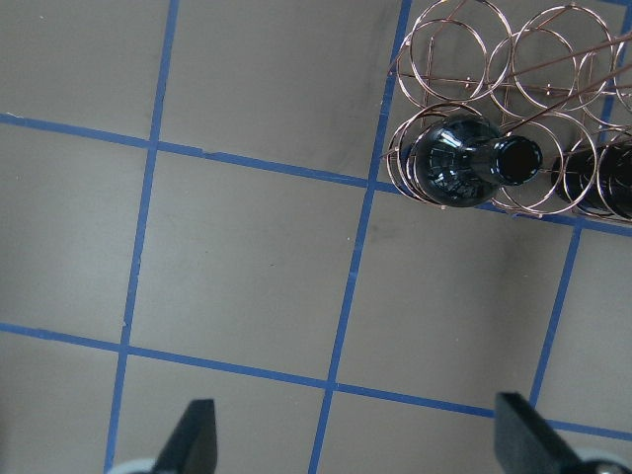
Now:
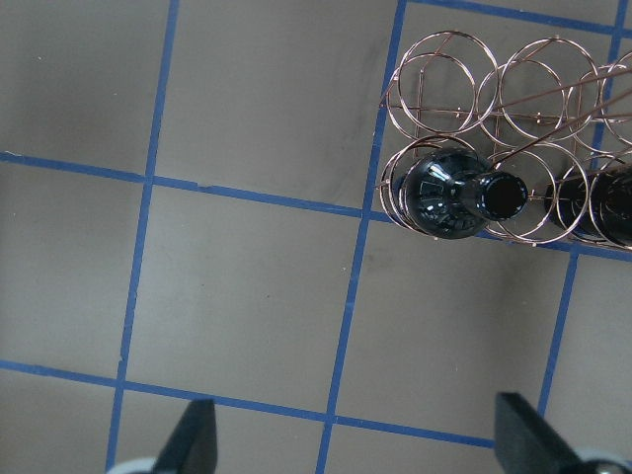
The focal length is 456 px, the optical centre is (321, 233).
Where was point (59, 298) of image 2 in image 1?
[63, 263]
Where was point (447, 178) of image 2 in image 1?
[459, 145]
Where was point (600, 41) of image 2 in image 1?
[615, 12]
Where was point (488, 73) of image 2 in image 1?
[501, 41]
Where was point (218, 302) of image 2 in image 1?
[222, 270]
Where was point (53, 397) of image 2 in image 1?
[57, 360]
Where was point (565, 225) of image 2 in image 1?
[571, 198]
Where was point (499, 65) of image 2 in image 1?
[513, 33]
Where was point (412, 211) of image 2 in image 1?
[421, 179]
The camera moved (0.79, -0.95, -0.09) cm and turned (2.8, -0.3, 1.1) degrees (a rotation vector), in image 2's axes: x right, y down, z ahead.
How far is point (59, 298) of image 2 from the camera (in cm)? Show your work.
Match in image 1: (63, 263)
Lens distortion: small
Corrected for the turn = (63, 263) rotated by (-2.8, 0.3, -1.1) degrees = (66, 290)
Disparity in y = 290 - 298 = -8 px, too small to triangulate
Depth by eye ≈ 51.9 cm
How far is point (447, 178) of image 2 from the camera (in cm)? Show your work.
Match in image 1: (459, 145)
Lens distortion: small
Corrected for the turn = (459, 145) rotated by (-2.8, 0.3, -1.1) degrees = (459, 165)
Disparity in y = 165 - 178 = -13 px
Pixels from centre = 165 - 233 = -68 px
Depth = (focal length · move down - pixels from centre · move ahead) / disparity = (456 · (-0.95) - (-68) · (-0.09)) / (-13) = (-433.2 - 6.12) / (-13) = -439.32 / (-13) = 33.8 cm
